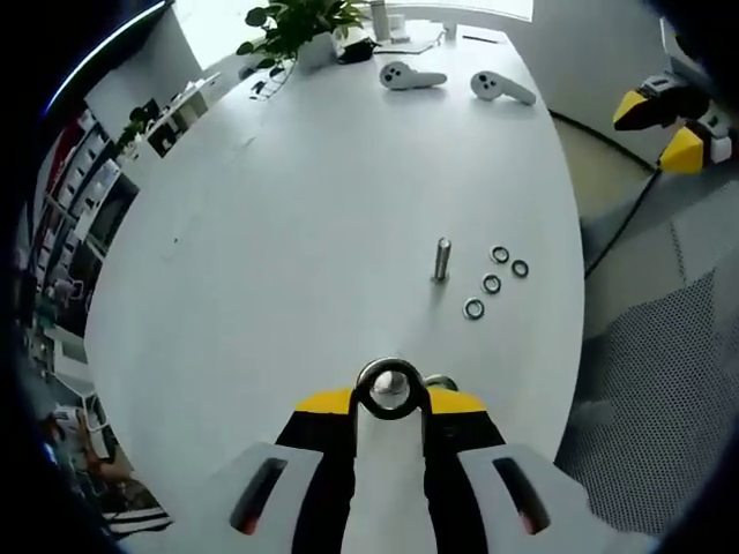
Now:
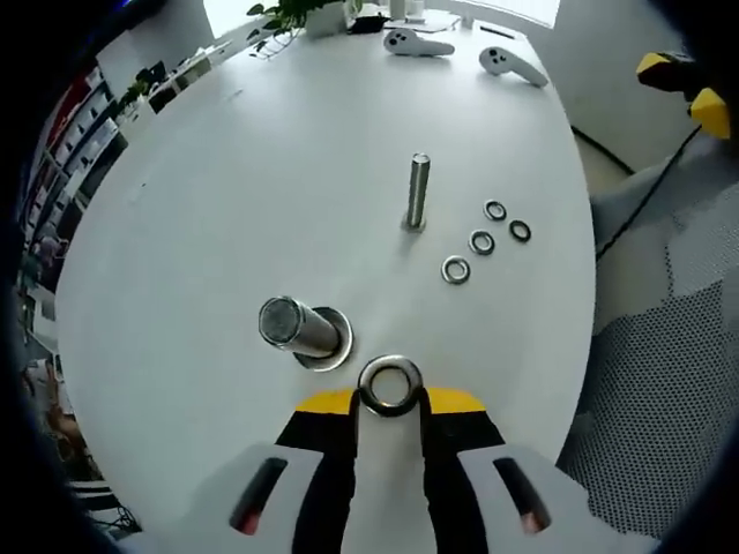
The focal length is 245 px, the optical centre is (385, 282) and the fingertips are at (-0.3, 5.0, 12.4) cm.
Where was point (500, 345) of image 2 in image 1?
[509, 361]
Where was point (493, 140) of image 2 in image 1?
[493, 180]
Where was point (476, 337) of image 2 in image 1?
[491, 357]
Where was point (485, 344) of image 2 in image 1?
[498, 361]
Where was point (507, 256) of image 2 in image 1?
[511, 292]
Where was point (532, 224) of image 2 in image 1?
[529, 260]
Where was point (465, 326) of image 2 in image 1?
[483, 350]
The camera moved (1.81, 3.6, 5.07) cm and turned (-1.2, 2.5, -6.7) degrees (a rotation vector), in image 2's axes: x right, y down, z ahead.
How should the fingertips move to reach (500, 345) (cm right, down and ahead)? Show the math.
In image 1: (509, 361)
Lens distortion: too large to triangulate
Depth ≈ 13.8 cm
Right of the camera ≈ 7.2 cm
Down from the camera ≈ 4.0 cm
From the fingertips = (right, down, depth) − fingertips = (7.2, 4.0, 13.8) − (-0.3, 5.0, 12.4) = (7.5, -1.0, 1.4) cm
Between the fingers? no
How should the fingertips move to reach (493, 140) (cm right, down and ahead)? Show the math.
In image 1: (493, 180)
Lens distortion: too large to triangulate
Depth ≈ 20.6 cm
Right of the camera ≈ 11.3 cm
Down from the camera ≈ -14.8 cm
From the fingertips = (right, down, depth) − fingertips = (11.3, -14.8, 20.6) − (-0.3, 5.0, 12.4) = (11.6, -19.8, 8.2) cm
Between the fingers? no
